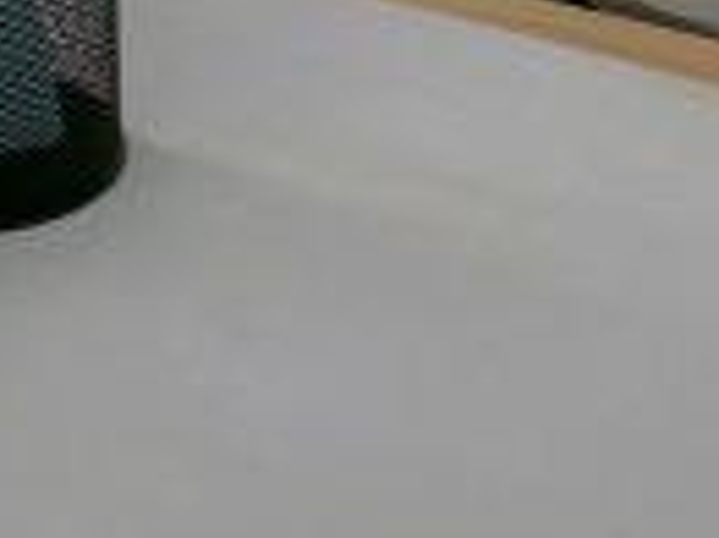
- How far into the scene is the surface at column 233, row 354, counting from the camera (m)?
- 0.262 metres.
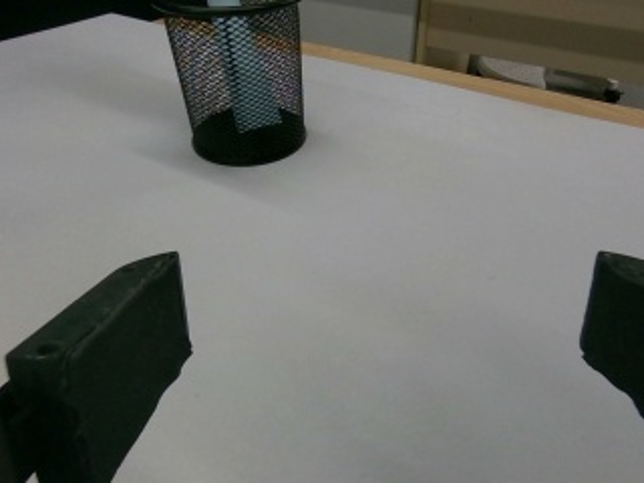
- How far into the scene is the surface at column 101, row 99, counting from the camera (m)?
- 0.389 metres.
